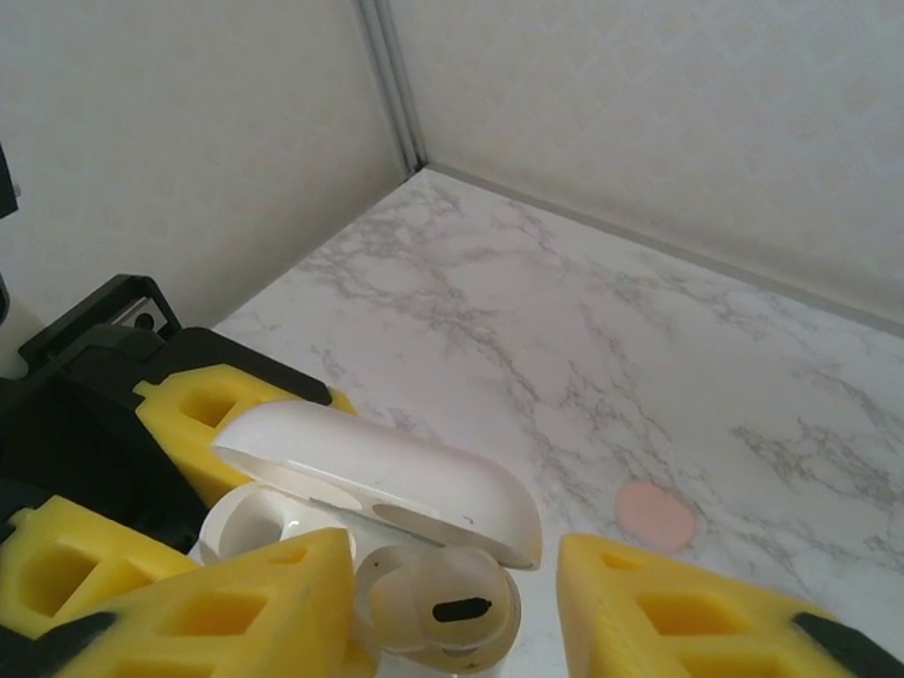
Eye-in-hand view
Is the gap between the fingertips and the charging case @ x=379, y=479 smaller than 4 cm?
yes

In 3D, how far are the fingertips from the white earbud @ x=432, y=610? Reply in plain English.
The gap between the jaw tips and the white earbud @ x=432, y=610 is about 11 mm.

